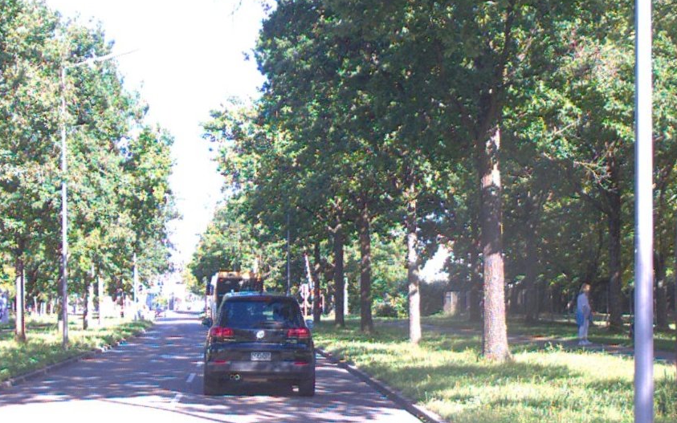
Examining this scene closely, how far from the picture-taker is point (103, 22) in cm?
4392

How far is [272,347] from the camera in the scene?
20026 millimetres

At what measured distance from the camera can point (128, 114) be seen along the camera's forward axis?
1762 inches

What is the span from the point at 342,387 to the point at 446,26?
7726 millimetres

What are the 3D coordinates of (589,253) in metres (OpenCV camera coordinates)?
(13.14, 2.12, 68.36)

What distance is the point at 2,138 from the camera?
112 feet

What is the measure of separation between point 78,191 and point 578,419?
28586mm

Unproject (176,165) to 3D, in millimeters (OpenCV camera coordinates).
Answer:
(-6867, -1850, 55083)

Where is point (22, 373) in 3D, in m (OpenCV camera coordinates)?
(-6.67, 3.26, 27.07)

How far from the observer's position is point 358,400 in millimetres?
20127

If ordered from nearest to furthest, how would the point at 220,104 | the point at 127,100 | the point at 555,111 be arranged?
the point at 555,111, the point at 220,104, the point at 127,100

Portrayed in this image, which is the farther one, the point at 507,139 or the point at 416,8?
the point at 507,139

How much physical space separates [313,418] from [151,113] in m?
38.6

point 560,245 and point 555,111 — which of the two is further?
point 560,245

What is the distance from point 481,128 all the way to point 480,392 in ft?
27.1

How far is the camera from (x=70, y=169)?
137 feet

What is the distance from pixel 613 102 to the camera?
22.7m

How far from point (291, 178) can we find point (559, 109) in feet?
94.5

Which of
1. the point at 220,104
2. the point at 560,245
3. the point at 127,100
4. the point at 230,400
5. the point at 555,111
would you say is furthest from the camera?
the point at 560,245

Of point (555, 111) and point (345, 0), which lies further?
point (555, 111)

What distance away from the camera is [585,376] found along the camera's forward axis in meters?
21.9

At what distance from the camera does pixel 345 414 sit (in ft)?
58.8

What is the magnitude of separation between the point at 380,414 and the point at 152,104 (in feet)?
125
